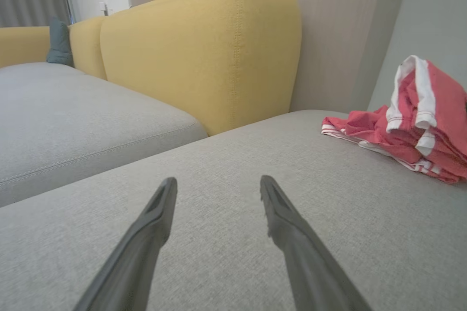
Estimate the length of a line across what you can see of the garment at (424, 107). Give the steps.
Physical size ≈ 13.4 cm
Edge pixels: (401, 164), (440, 70)
Apparent size = √((440 - 401)² + (164 - 70)²) = 102 px
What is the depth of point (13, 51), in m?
1.830
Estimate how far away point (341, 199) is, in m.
0.226
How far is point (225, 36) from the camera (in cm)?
51.3
